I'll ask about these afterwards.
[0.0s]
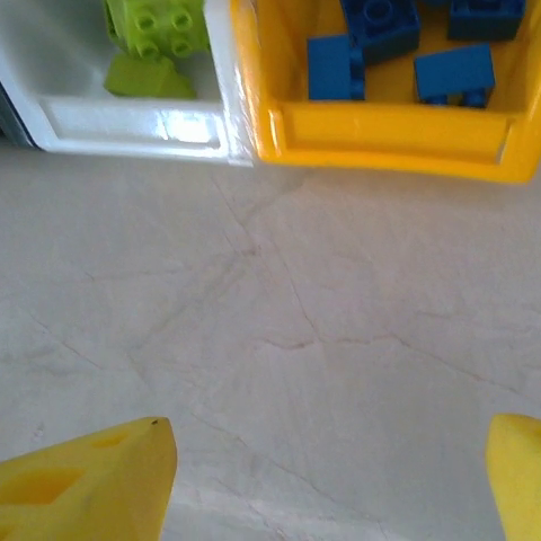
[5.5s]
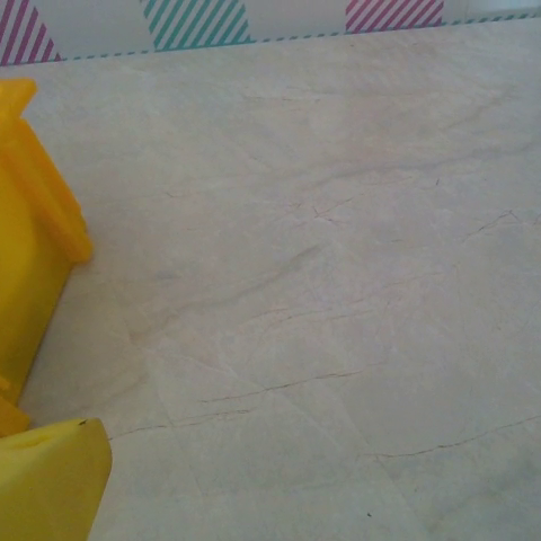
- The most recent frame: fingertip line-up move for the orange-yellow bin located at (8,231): 0.122 m left and 0.012 m up
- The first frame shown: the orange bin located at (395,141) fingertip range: 0.130 m
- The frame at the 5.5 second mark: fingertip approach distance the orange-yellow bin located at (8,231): 0.089 m
